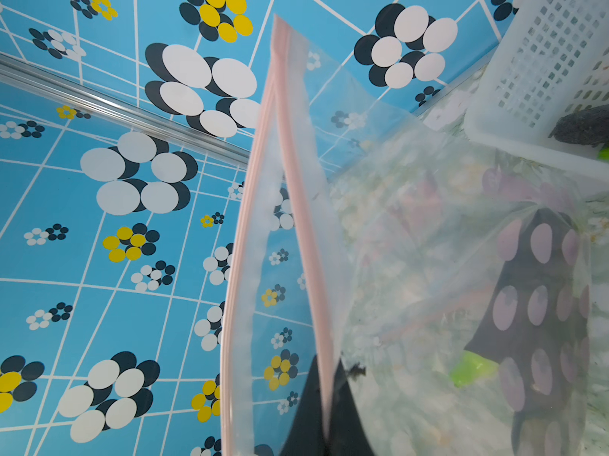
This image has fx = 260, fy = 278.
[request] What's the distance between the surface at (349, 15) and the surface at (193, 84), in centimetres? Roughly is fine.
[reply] approx. 35 centimetres
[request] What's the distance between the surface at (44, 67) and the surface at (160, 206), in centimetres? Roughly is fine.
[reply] approx. 34 centimetres
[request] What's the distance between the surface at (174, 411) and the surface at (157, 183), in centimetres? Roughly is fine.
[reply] approx. 47 centimetres
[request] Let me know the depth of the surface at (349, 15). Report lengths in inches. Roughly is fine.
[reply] approx. 16 inches
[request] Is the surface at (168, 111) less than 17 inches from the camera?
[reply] no
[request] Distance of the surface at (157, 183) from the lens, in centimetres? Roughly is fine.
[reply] approx. 63 centimetres
